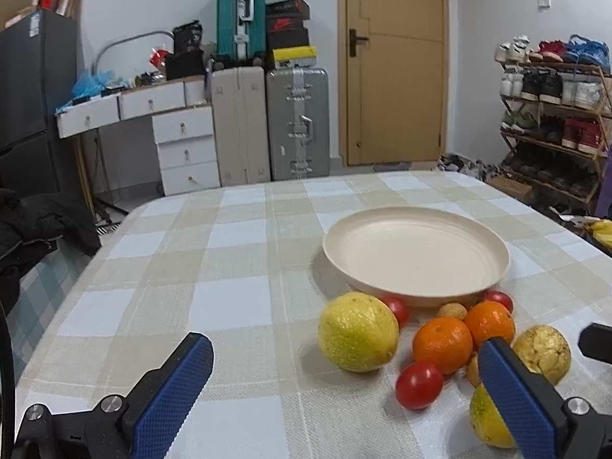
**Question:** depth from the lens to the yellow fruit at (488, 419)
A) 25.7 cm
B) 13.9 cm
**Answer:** B

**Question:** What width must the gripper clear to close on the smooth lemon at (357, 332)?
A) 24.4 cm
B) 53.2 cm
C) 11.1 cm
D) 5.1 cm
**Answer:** D

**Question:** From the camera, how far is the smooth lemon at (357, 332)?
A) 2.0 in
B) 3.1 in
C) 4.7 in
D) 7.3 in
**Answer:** D

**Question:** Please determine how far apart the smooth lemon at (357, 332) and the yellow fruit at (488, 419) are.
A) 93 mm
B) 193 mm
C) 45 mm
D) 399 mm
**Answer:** A

